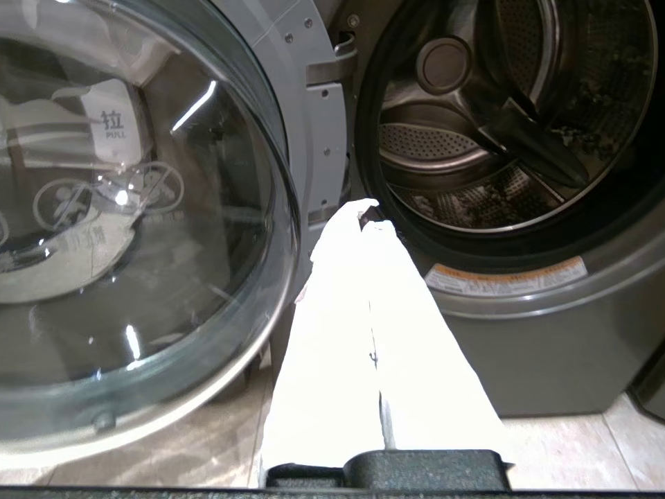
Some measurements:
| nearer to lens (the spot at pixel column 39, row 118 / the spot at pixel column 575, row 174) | the spot at pixel column 39, row 118 |
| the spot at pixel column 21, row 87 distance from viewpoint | 0.452 m |
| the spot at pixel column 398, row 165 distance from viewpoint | 1.040 m |
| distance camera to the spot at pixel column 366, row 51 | 0.474 m |
